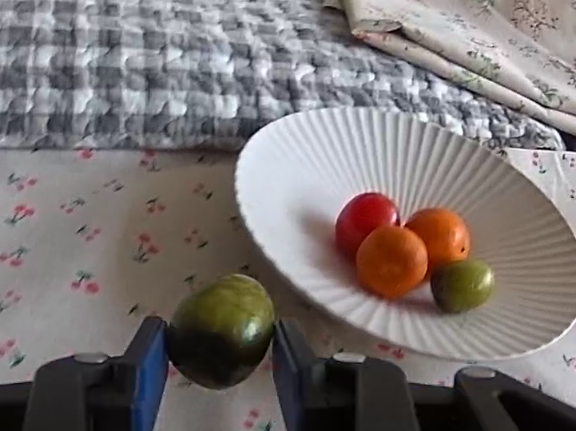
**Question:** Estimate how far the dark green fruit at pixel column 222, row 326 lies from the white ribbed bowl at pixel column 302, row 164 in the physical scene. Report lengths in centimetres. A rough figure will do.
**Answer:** 23

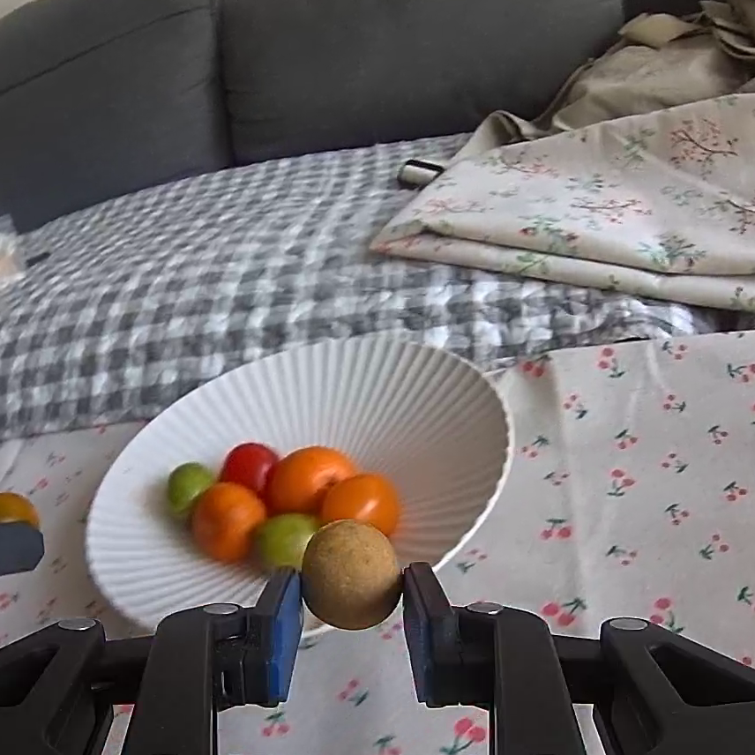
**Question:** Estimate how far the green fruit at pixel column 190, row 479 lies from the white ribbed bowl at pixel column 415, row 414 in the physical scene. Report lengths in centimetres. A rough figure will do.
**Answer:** 12

